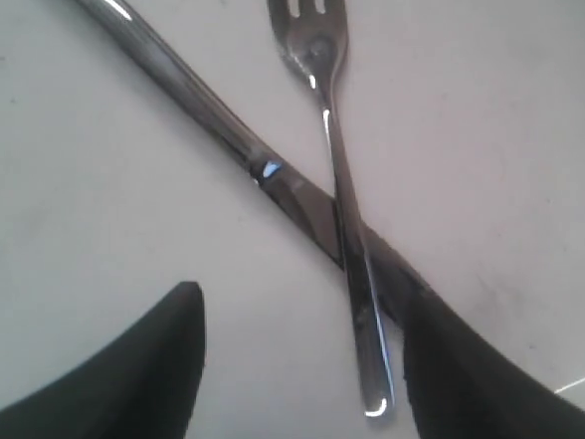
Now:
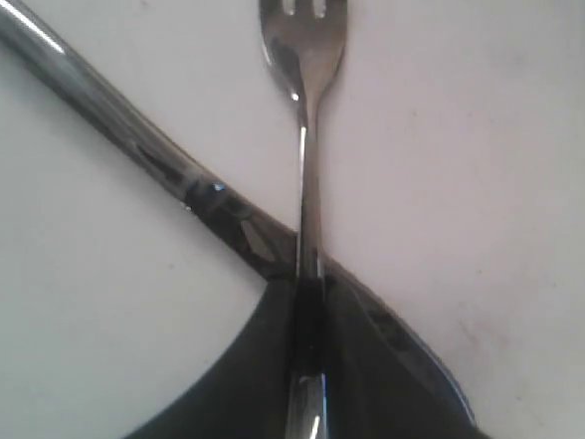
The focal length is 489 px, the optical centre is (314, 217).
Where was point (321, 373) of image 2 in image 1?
on the gripper
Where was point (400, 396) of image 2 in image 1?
on the gripper
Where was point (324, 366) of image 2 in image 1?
on the gripper
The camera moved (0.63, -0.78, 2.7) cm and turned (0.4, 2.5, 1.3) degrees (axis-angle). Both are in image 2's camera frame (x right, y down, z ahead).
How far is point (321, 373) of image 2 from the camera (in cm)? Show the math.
Match in image 1: it moves with the camera, so can't triangulate
Depth by eye ~ 9.8 cm
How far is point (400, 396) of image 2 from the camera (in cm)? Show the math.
Match in image 1: it moves with the camera, so can't triangulate
Depth by eye ~ 6.8 cm
